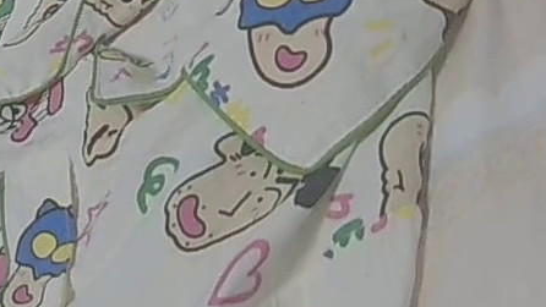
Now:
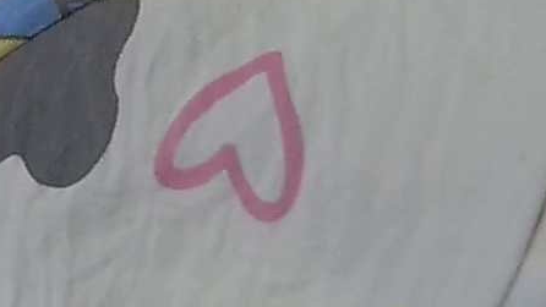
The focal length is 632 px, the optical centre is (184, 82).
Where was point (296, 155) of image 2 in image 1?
out of view
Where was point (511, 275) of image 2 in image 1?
out of view
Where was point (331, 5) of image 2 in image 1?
out of view
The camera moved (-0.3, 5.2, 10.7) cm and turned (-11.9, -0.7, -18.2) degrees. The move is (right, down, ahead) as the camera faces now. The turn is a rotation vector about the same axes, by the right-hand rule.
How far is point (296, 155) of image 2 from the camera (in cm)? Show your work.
In image 1: out of view, so can't triangulate
Depth ~ 8.0 cm
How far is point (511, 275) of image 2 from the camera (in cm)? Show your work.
In image 1: out of view, so can't triangulate
Depth ~ 7.0 cm
